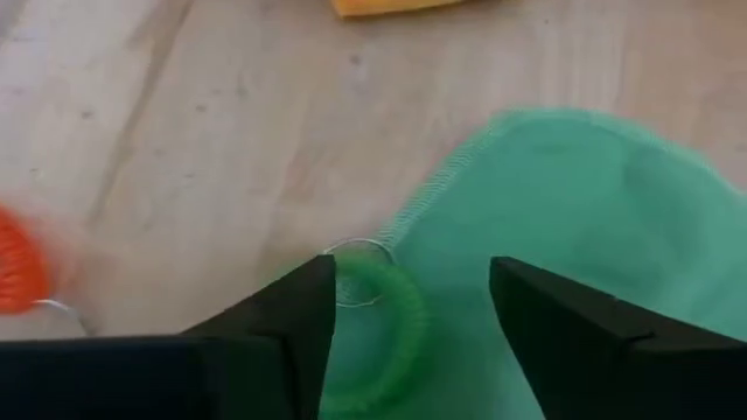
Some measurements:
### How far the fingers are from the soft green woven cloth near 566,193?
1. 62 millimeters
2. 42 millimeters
1.

